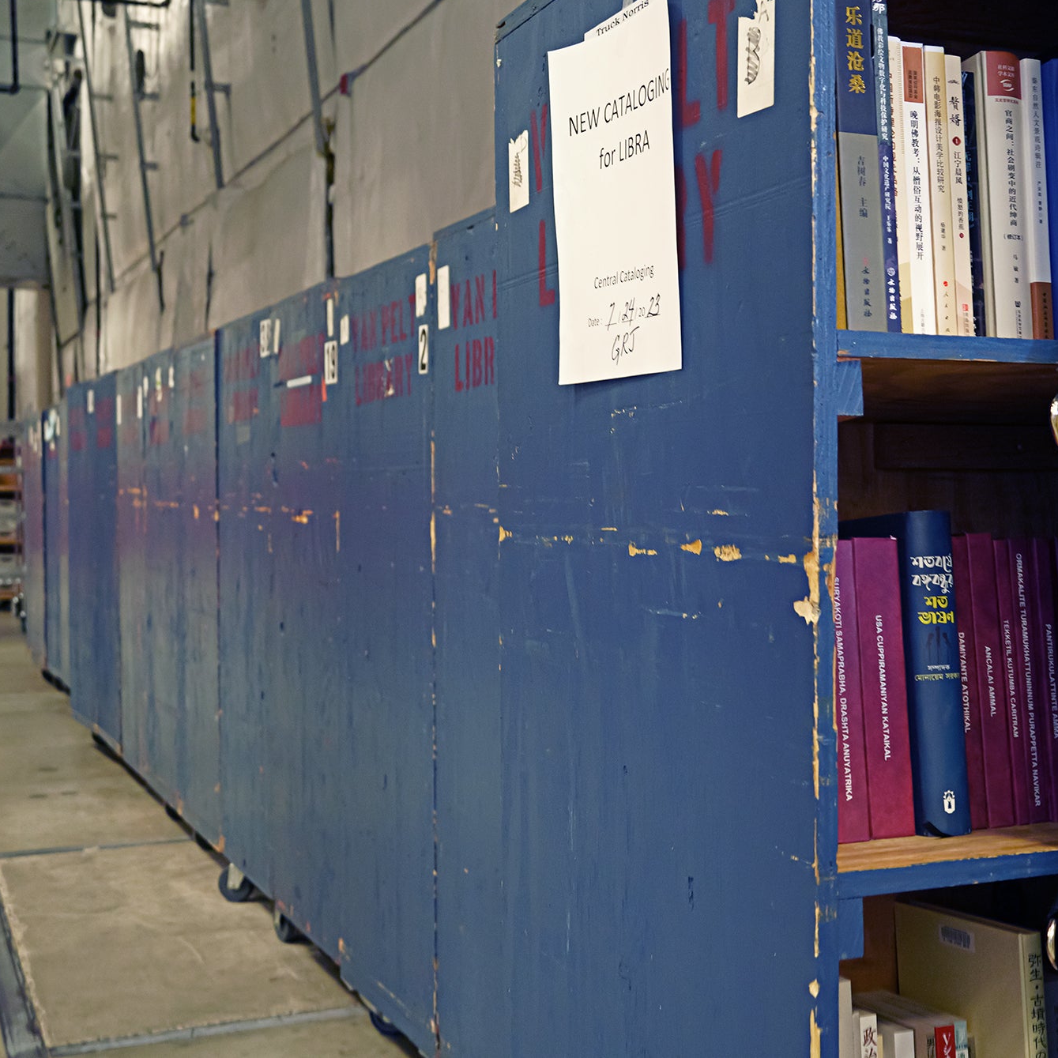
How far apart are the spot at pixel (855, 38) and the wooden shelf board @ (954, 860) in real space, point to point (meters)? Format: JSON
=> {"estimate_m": 0.56}
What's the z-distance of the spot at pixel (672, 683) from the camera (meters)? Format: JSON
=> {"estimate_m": 1.56}
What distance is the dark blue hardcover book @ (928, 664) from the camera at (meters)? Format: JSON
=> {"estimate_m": 1.49}
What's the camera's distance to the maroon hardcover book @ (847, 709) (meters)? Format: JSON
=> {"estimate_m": 1.47}
